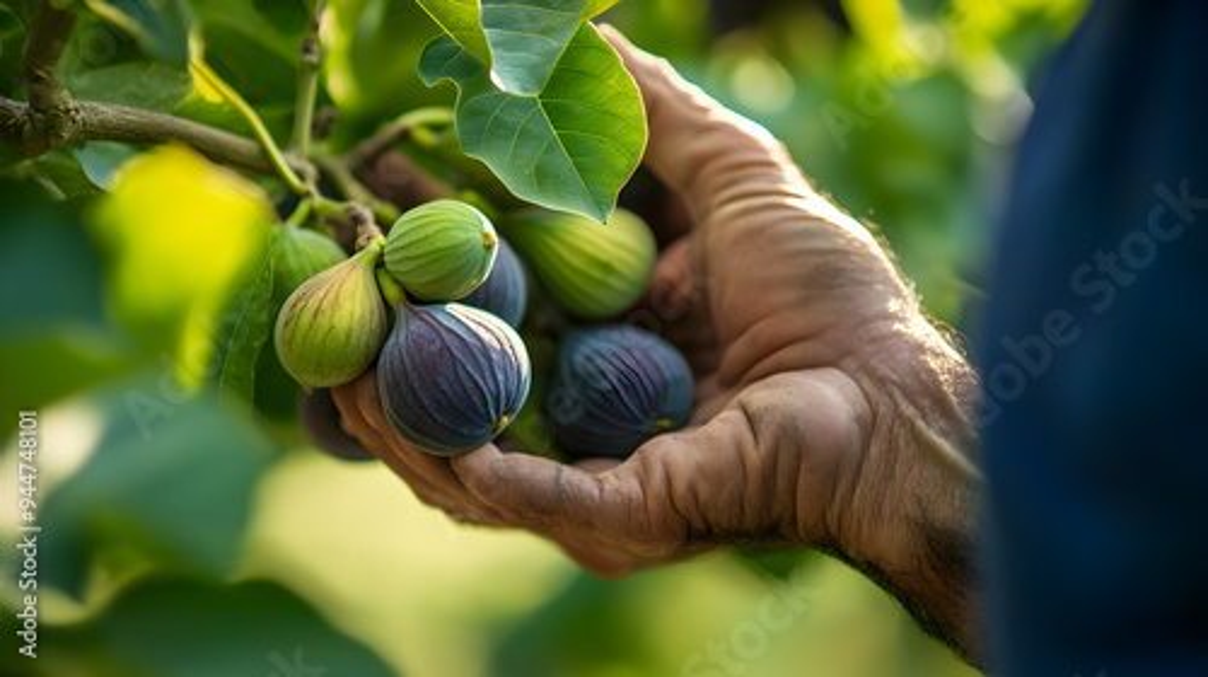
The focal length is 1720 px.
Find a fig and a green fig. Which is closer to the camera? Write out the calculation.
Fig: at (453, 375), depth ~ 49.5 cm
Green fig: at (585, 259), depth ~ 55.5 cm
Compare the depths: 49.5 < 55.5
Closer: fig
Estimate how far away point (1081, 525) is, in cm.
38.1
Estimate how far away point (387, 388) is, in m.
0.502
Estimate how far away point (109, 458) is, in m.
0.613
